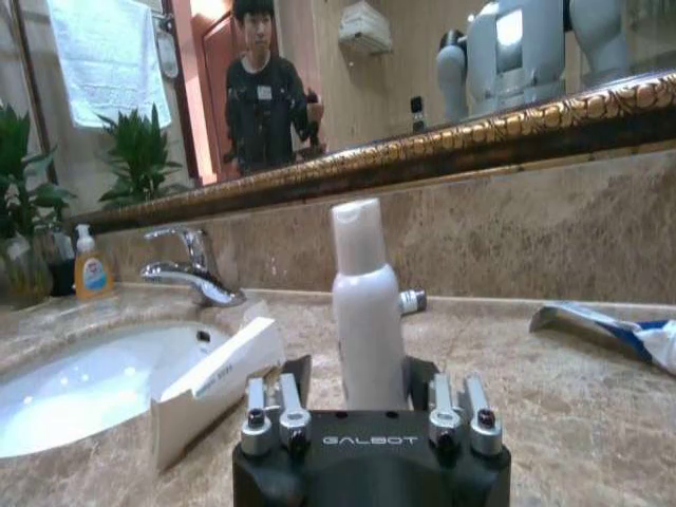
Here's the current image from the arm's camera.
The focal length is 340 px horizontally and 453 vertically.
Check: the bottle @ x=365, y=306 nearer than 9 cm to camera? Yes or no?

no

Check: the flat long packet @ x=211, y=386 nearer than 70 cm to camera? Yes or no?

yes

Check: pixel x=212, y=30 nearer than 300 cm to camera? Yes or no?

yes

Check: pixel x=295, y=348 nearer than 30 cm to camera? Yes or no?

no

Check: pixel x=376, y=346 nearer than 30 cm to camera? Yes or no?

yes

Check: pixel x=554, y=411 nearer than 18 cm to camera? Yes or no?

no

